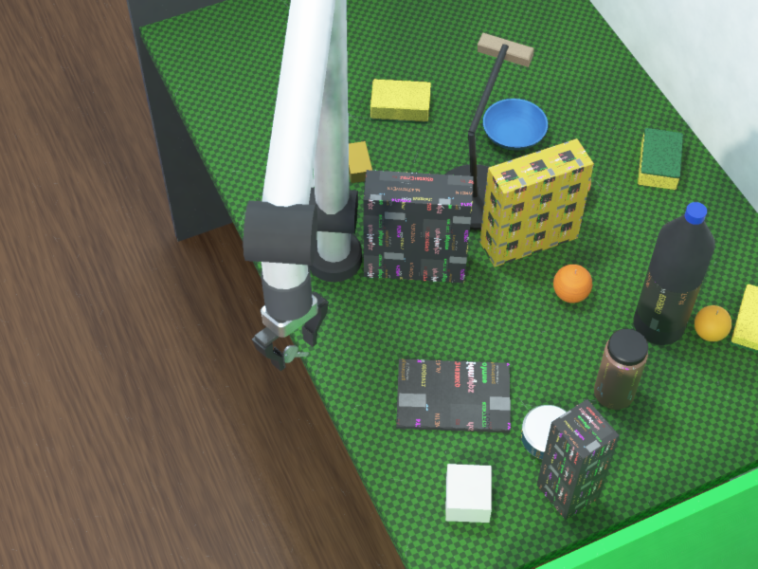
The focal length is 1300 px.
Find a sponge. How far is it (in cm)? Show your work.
Position in the image: (660, 158)
Endpoints: (641, 156), (680, 160)
Size in the image = √((680 − 641)² + (160 − 156)²) = 39 px
True size ≈ 7.1 cm
Distance = focal length × true size / size in the image = 1300 × 7.1 / 39 = 236.7 cm
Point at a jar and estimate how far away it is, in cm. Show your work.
Position in the image: (621, 369)
Endpoints: (601, 362), (640, 375)
Size in the image = √((640 − 601)² + (375 − 362)²) = 41 px
True size ≈ 6.4 cm
Distance = focal length × true size / size in the image = 1300 × 6.4 / 41 = 202.9 cm
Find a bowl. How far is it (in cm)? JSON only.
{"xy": [514, 123], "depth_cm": 245.7}
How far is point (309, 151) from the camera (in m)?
1.574
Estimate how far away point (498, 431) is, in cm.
208.6
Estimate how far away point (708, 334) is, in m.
2.154
